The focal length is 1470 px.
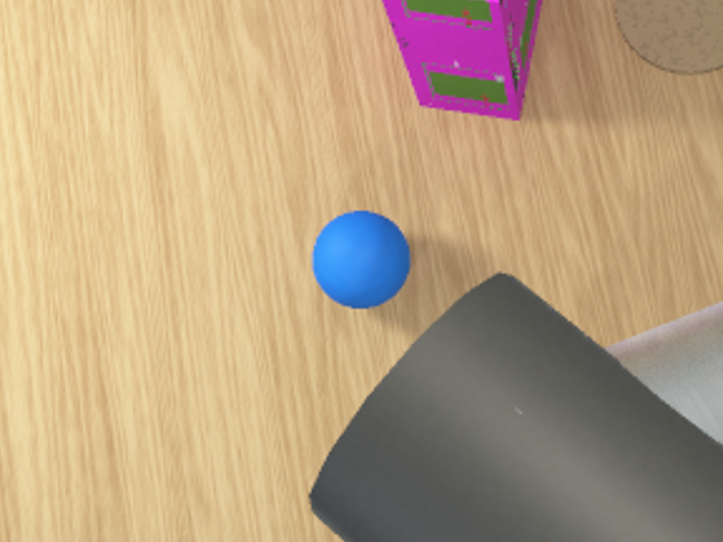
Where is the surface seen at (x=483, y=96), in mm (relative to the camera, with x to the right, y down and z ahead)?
(71, -102, 858)

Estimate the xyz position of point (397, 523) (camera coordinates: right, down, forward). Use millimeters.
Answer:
(10, 66, 386)

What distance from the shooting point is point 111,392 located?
889 mm

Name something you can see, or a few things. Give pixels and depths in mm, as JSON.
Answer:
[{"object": "coaster", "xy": [689, 3], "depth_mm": 884}, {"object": "ball", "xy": [360, 259], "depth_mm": 825}]

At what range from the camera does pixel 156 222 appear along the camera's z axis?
0.910 metres

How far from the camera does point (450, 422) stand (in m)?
0.379

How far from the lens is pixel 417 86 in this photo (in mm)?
865

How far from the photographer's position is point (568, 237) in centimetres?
86.6

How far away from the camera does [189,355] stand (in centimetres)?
88.6

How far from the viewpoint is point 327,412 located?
86.4 centimetres

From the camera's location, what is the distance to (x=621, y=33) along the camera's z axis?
2.921 feet
